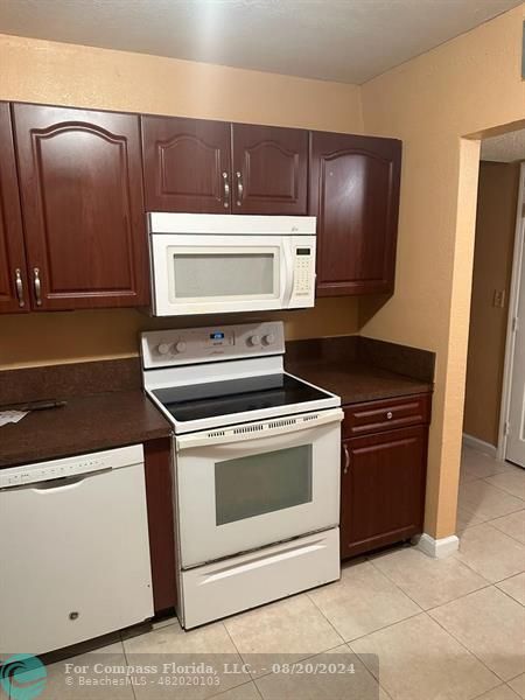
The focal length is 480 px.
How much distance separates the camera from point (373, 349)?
2.72 metres

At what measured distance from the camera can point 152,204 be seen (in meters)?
1.93

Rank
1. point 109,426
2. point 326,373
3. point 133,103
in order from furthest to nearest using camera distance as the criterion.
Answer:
point 326,373 → point 133,103 → point 109,426

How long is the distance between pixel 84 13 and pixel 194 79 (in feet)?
1.92

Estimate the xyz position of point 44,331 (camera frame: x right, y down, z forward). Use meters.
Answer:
(-0.97, -0.08, 2.14)

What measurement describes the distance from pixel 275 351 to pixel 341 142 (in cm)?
104

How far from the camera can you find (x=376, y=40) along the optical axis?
203cm

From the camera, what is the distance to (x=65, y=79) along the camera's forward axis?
2.03m

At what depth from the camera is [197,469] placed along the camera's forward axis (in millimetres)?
1858

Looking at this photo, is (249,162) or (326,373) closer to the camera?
(249,162)

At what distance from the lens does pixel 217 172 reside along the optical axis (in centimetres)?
201

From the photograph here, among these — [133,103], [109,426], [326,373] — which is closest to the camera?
[109,426]

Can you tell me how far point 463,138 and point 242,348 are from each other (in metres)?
1.36

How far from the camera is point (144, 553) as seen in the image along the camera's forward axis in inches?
73.7

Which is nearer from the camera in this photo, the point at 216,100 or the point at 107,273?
the point at 107,273

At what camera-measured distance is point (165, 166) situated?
75.9 inches

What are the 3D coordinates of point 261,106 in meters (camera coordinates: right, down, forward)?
(0.00, -1.21, 2.40)

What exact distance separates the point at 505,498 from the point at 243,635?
192cm

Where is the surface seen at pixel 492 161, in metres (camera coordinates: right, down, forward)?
(1.56, -1.27, 3.27)

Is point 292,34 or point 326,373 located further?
point 326,373

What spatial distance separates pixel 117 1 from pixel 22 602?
83.7 inches

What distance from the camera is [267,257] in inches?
82.7

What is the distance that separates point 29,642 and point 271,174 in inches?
80.6
